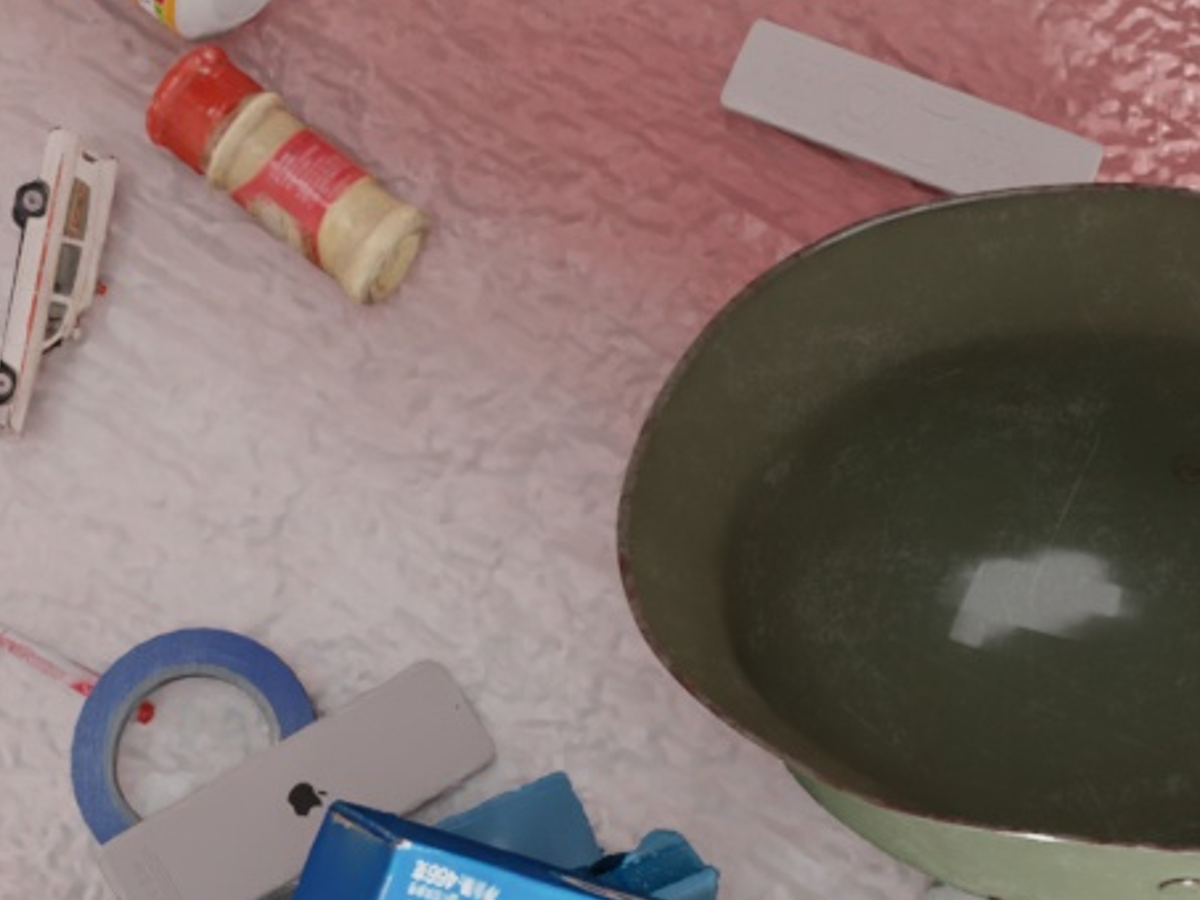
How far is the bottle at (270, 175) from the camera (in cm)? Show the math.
Edge pixels: (164, 76), (410, 270)
Physical span across the line of sight: about 11.4 cm
Span in the image = sqrt((410 - 164)^2 + (270 - 76)^2) = 313 px
Focal length: about 2430 px
Distance from the camera = focal length * physical span / span in the image = 2430 * 11.4 / 313 = 88.5 cm
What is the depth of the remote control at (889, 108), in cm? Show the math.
Edge pixels: (741, 45), (1096, 177)
Physical span across the line of sight: about 13.3 cm
Span in the image = sqrt((1096 - 741)^2 + (177 - 45)^2) = 379 px
Distance from the camera = focal length * physical span / span in the image = 2430 * 13.3 / 379 = 85.3 cm
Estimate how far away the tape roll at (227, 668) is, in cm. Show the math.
Edge pixels: (74, 796), (293, 669)
Physical span across the line of sight: about 9.2 cm
Span in the image = sqrt((293 - 74)^2 + (796 - 669)^2) = 253 px
Distance from the camera = focal length * physical span / span in the image = 2430 * 9.2 / 253 = 88.4 cm
